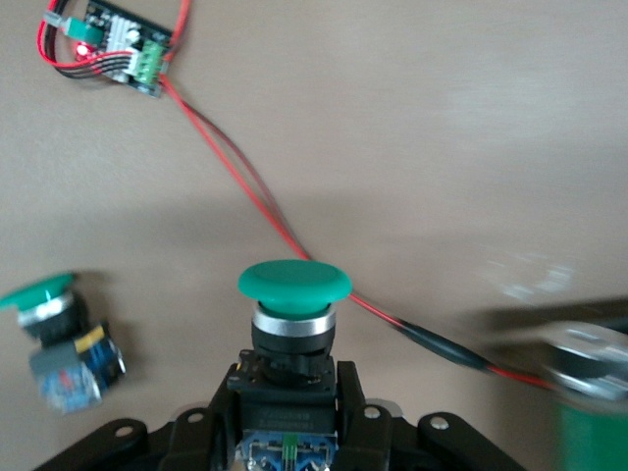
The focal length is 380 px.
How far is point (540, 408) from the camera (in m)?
0.225
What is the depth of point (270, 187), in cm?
21.4
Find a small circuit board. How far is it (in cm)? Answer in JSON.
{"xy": [130, 33], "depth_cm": 19.3}
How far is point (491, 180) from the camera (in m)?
0.202
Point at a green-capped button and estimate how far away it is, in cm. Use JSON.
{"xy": [292, 288], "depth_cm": 12.2}
